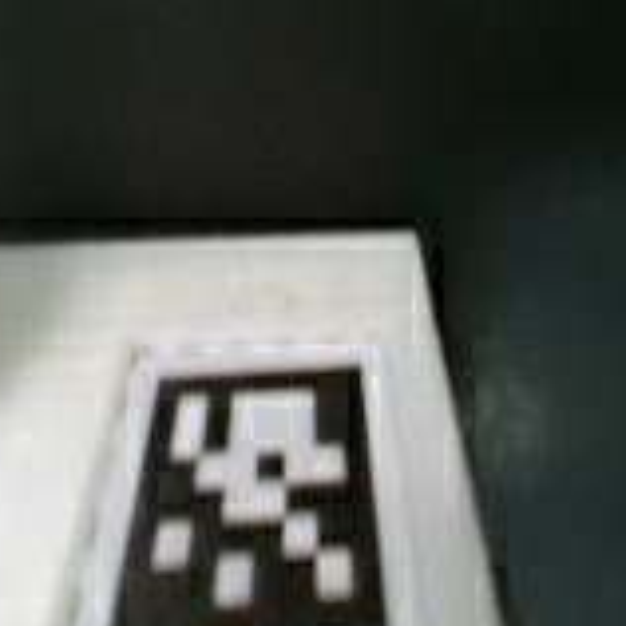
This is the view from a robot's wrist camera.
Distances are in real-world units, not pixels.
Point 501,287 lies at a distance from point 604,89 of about 1.8 centimetres.
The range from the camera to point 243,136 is 7.5 centimetres.
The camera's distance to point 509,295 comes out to 8.2 centimetres.
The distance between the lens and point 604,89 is 7.5 centimetres.
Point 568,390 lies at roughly 8.6 centimetres from the camera.
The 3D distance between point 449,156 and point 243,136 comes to 2.5 centimetres.
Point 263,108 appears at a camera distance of 7.4 centimetres.
